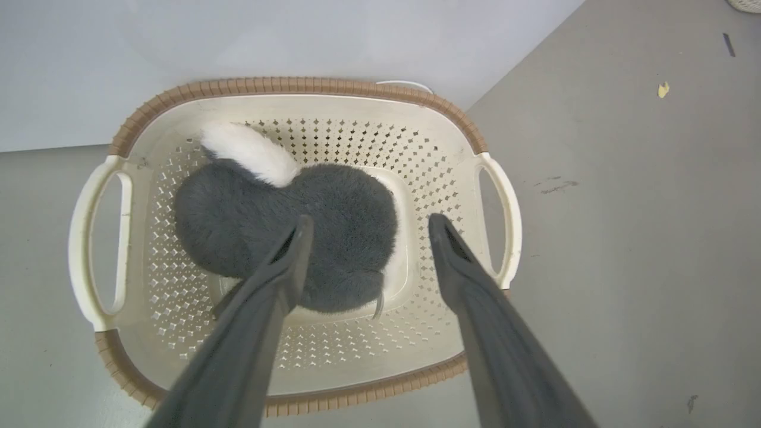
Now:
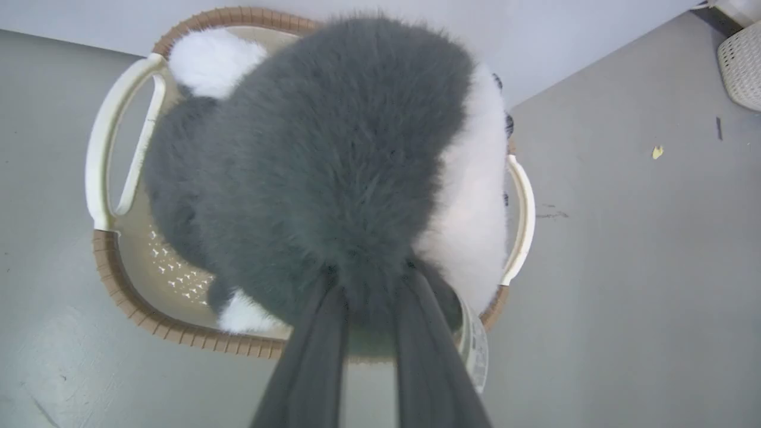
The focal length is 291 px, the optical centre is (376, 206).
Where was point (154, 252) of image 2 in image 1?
[162, 330]
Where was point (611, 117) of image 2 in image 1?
[602, 67]
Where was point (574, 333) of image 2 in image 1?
[610, 304]
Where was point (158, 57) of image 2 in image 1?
[114, 158]
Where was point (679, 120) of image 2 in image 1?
[680, 49]
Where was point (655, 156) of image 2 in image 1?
[661, 94]
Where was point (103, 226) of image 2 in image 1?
[102, 327]
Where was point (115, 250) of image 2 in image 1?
[118, 345]
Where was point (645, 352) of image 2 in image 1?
[695, 305]
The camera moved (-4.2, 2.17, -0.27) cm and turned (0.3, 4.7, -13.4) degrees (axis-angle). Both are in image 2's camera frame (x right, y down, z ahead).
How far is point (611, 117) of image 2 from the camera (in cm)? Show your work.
Match in image 1: (602, 67)
Lens distortion: too large to triangulate
Depth ≈ 55.7 cm
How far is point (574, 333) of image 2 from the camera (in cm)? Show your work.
Match in image 1: (610, 304)
Lens distortion: too large to triangulate
Depth ≈ 45.7 cm
